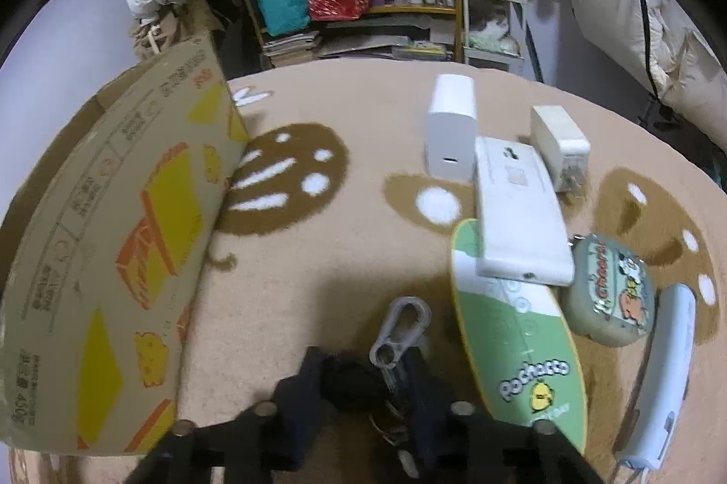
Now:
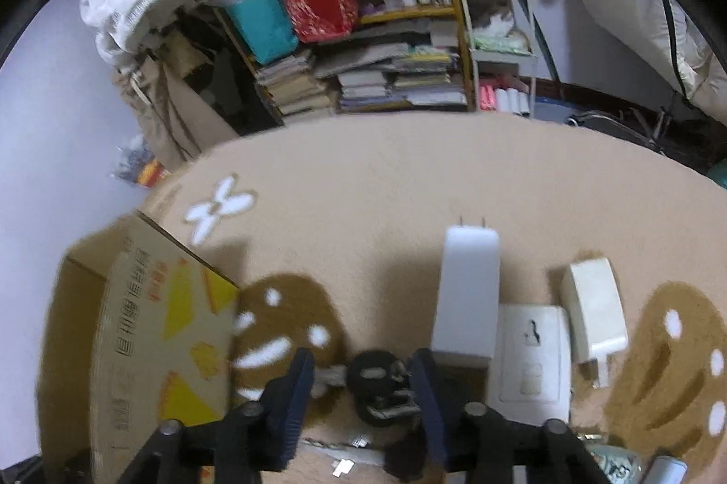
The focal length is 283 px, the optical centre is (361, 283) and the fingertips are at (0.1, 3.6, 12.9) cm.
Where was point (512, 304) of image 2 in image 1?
[490, 137]
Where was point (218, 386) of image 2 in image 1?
[213, 194]
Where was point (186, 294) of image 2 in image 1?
[216, 102]
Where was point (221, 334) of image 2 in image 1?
[228, 159]
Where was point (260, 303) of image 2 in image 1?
[269, 142]
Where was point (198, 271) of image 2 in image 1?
[228, 99]
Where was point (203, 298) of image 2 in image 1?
[226, 118]
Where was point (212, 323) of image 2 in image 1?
[225, 142]
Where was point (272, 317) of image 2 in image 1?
[280, 147]
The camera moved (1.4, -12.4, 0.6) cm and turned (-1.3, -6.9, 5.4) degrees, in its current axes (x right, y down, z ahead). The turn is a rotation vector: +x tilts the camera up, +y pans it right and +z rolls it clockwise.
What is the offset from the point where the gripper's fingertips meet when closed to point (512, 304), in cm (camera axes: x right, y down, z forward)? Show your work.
Match in image 1: (490, 137)
Lens distortion: too large to triangulate
Depth by eye: about 14.0 cm
Right of the camera: about 8.4 cm
Down from the camera: about 1.2 cm
From the fingertips = (right, down, depth) - fingertips = (8.4, 1.2, 14.0) - (0.1, 3.6, 12.9) = (8.3, -2.4, 1.1) cm
Between the fingers? no
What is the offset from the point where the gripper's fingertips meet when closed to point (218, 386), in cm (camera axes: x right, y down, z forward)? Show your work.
Match in image 1: (213, 194)
Lens distortion: too large to triangulate
Depth by eye: about 16.5 cm
Right of the camera: about -9.7 cm
Down from the camera: about 7.0 cm
From the fingertips = (right, down, depth) - fingertips = (-9.7, 7.0, 16.5) - (0.1, 3.6, 12.9) = (-9.8, 3.4, 3.6) cm
Between the fingers? no
